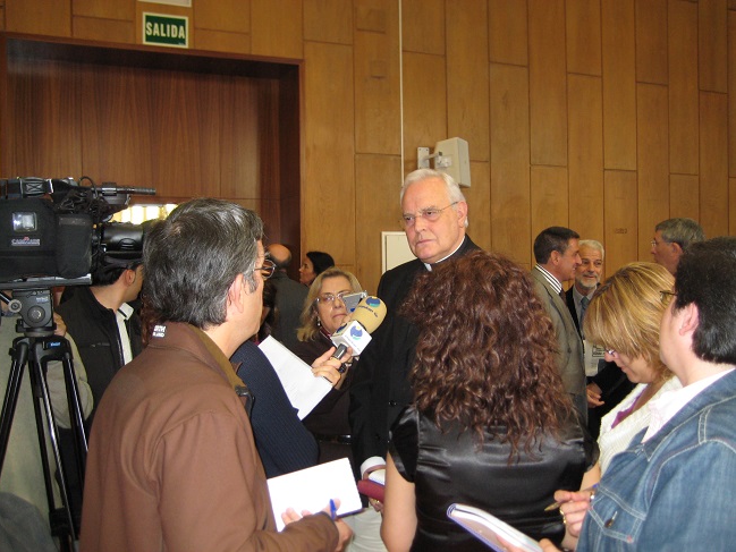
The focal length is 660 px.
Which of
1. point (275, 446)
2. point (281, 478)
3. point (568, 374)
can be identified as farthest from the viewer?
point (568, 374)

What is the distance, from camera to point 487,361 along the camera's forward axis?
53.6 inches

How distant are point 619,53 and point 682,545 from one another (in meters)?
6.43

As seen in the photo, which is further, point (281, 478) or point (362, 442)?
point (362, 442)

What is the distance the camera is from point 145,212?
562 centimetres

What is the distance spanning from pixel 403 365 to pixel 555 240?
2192 millimetres

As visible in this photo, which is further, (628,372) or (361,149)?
(361,149)

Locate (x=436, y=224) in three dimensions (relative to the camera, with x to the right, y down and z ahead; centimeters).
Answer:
(24, -18, 235)

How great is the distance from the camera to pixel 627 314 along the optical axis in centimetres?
178

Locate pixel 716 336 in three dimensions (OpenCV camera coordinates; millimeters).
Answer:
(535, 92, 1019)

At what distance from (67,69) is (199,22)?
112 centimetres

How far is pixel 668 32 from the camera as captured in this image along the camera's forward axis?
6616mm

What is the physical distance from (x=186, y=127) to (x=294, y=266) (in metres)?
1.50

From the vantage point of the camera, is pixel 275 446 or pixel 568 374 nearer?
pixel 275 446

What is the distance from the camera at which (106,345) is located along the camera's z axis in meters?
2.75

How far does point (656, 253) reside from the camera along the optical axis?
161 inches

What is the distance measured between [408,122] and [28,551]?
4.67m

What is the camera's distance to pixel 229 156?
5.78m

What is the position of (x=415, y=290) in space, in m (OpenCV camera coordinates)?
(0.11, 0.03, 1.53)

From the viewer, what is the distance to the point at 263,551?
1.09 m

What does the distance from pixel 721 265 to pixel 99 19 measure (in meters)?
4.99

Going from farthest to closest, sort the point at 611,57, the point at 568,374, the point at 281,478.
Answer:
the point at 611,57 → the point at 568,374 → the point at 281,478

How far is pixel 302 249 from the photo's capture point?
5.46 metres
